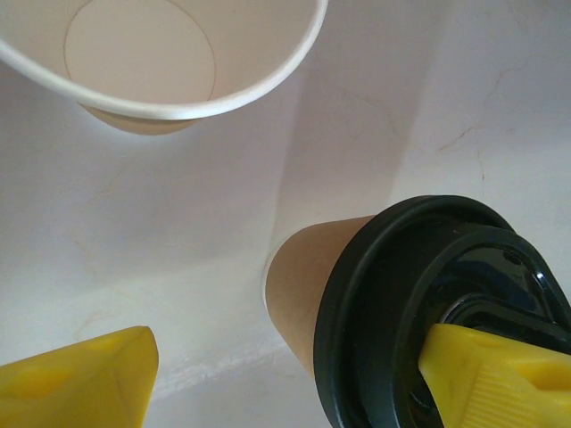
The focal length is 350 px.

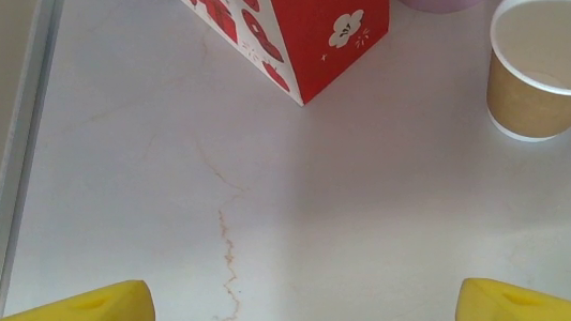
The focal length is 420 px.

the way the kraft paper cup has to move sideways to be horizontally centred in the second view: left.
